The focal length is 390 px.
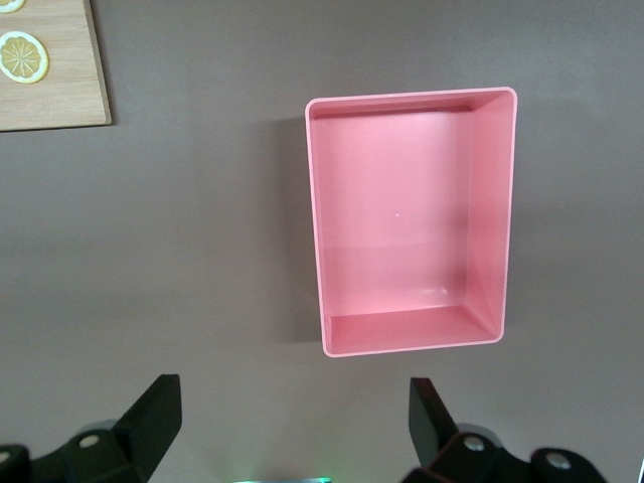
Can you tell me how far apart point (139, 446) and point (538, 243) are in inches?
24.02

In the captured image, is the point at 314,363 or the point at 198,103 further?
the point at 314,363

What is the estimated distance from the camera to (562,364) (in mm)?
646

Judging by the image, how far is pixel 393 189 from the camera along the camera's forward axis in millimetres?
558

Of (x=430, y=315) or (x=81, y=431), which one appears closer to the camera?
(x=430, y=315)

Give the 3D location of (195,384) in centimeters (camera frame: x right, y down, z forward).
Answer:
(-20.7, 22.8, 62.3)

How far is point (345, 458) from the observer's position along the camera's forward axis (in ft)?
2.215

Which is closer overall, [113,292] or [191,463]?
[113,292]

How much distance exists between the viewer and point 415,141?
541 mm

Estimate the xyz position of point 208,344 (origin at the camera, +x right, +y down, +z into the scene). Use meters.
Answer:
(-0.181, 0.158, 0.606)

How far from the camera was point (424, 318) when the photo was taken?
581mm

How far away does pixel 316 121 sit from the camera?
529 millimetres

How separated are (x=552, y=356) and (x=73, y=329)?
0.765 m

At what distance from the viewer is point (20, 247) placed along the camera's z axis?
1.811 feet

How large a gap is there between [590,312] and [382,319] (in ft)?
1.125

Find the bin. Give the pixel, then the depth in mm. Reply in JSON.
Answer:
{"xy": [492, 215], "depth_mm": 507}

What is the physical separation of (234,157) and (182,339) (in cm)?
29.2

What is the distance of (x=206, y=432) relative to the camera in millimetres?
647
